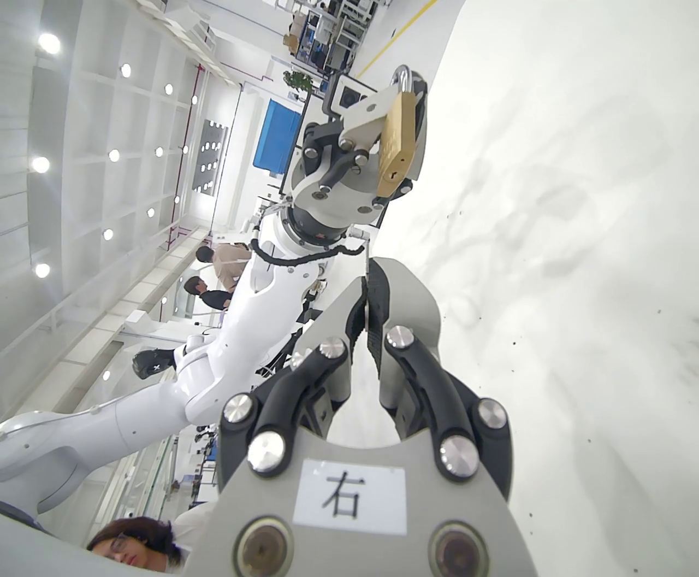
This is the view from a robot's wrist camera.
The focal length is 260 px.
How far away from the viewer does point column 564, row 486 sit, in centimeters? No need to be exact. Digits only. 16
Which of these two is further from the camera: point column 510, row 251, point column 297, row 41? point column 297, row 41
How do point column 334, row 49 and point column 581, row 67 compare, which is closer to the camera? point column 581, row 67
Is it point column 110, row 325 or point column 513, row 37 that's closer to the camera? point column 513, row 37
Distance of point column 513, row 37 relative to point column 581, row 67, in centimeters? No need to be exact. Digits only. 13
